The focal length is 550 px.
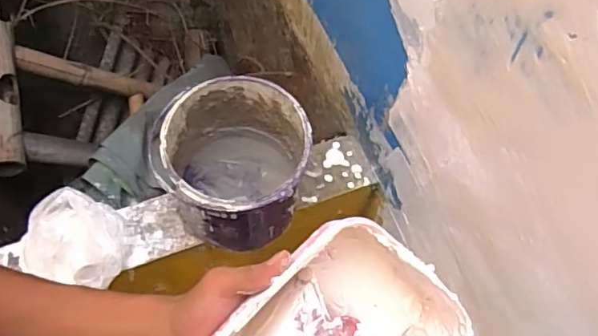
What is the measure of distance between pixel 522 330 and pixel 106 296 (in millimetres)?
451

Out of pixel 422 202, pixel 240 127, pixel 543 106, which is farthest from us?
pixel 240 127

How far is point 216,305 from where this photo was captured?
1.275ft

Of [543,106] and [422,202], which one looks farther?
[422,202]

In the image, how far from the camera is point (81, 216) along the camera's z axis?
75.5cm

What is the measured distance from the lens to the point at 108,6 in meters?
1.424

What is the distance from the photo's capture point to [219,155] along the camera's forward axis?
841 mm

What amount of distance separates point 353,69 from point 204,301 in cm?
53.1

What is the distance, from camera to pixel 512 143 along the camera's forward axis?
53.3 centimetres

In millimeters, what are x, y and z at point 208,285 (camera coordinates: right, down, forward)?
(-66, 84, 392)

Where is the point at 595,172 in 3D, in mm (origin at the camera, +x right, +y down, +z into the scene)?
(224, 3, 453)

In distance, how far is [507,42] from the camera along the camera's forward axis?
1.615 ft

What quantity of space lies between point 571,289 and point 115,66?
126.9 cm

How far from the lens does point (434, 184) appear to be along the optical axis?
701 mm

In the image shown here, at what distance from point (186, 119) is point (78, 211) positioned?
208mm

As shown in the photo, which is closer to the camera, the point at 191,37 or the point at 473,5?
the point at 473,5

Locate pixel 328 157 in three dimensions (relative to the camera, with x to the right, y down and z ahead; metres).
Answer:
(0.045, -0.017, 0.902)

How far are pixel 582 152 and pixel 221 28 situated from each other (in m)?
1.428

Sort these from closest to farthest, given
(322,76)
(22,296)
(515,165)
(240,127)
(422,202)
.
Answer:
(22,296), (515,165), (422,202), (240,127), (322,76)

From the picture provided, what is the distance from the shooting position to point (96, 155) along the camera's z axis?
3.559 ft

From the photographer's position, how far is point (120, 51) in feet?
4.850

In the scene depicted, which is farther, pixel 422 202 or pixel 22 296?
pixel 422 202

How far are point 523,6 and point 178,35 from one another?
1.434 m
